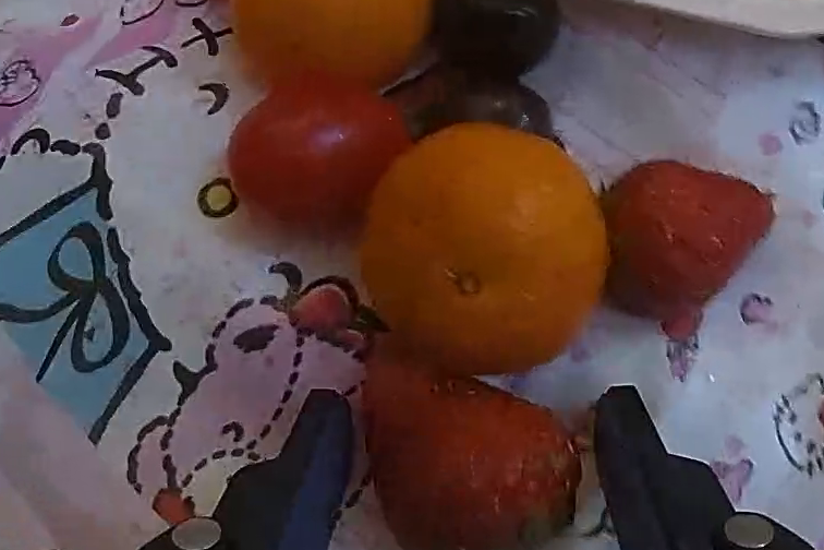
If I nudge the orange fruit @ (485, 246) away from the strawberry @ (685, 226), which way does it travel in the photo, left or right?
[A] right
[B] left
[B] left
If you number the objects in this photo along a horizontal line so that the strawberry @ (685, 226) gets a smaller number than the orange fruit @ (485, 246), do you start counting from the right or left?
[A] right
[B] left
[A] right
